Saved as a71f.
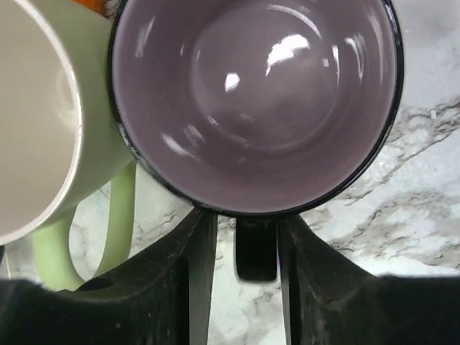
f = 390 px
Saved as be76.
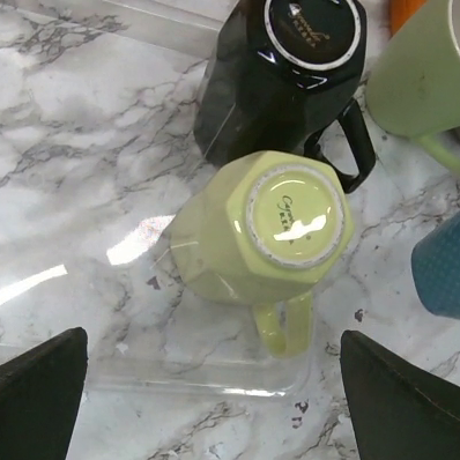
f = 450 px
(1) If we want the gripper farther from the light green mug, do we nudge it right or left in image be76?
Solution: Left
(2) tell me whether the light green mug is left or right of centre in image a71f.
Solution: Left
